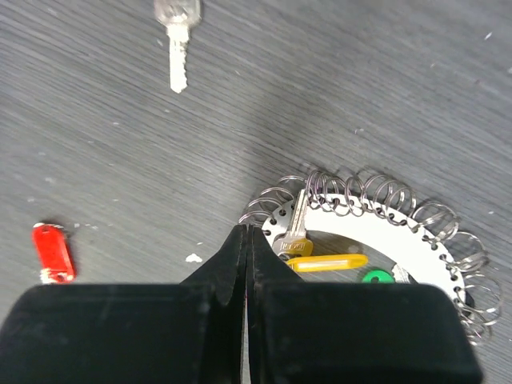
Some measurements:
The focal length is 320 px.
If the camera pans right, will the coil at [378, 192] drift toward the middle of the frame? yes
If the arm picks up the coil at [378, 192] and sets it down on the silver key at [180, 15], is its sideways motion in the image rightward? no
